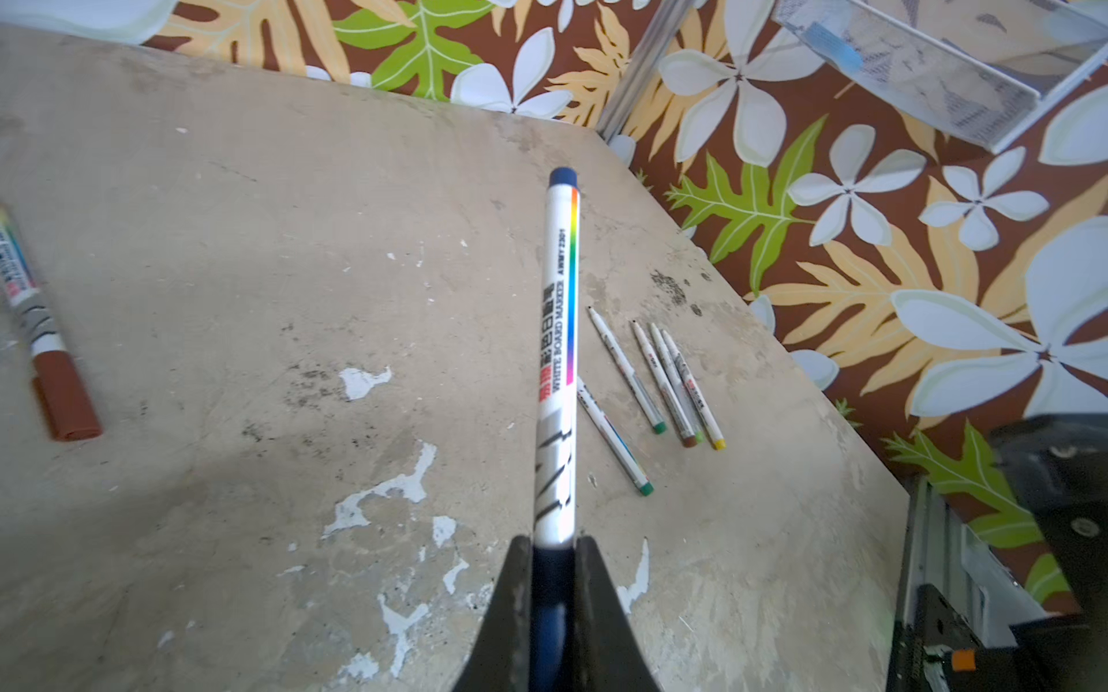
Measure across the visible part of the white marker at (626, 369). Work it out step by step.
True size ≈ 13.0 cm
Opposite edges: (591, 306), (662, 432)
Size in pixels = √((662 − 591)² + (432 − 306)²) = 145 px
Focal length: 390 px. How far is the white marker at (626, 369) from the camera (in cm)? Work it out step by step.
Depth = focal length × true size / size in pixels = 390 × 13.0 / 145 = 35.0 cm
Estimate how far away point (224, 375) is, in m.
0.208
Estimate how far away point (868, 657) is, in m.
0.315
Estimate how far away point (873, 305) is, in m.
0.538
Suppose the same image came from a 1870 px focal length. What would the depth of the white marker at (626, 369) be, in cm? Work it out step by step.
Depth = focal length × true size / size in pixels = 1870 × 13.0 / 145 = 167.7 cm
